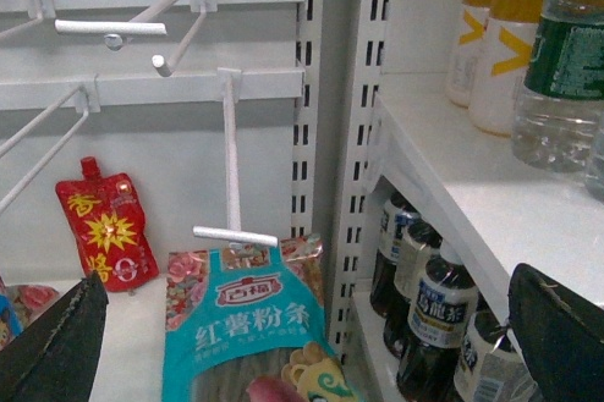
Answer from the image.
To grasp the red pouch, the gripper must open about 0.09 m.
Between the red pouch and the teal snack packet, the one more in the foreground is the teal snack packet.
